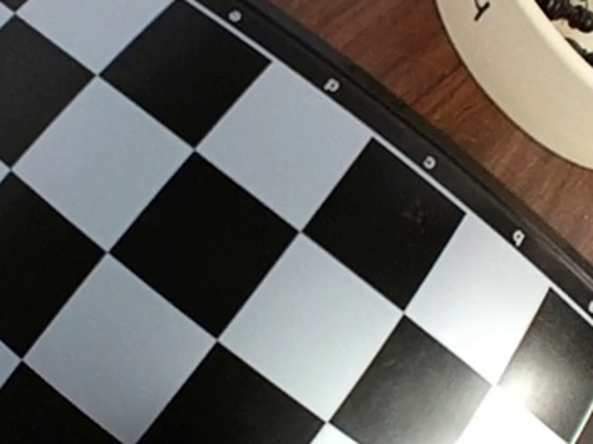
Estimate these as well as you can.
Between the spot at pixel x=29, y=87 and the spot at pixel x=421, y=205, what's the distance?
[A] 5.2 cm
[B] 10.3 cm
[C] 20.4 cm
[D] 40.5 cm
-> [B]
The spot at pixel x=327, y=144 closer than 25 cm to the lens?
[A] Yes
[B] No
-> [A]
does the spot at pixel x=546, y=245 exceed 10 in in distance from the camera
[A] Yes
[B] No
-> [B]
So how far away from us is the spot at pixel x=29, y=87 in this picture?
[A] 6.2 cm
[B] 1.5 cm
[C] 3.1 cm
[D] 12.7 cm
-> [D]
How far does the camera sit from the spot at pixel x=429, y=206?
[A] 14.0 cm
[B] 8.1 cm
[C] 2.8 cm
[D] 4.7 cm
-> [A]
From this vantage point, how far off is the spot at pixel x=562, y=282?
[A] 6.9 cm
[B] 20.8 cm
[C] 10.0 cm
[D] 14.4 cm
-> [D]
